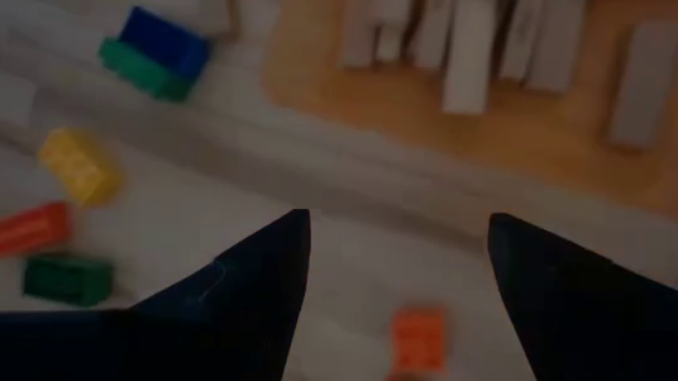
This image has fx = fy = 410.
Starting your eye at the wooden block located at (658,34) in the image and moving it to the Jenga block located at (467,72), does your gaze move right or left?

left

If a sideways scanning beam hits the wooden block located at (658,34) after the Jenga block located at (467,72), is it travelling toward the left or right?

right

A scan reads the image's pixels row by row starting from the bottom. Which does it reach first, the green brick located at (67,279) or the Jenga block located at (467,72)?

the green brick

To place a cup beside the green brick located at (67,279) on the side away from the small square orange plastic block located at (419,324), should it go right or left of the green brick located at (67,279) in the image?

left

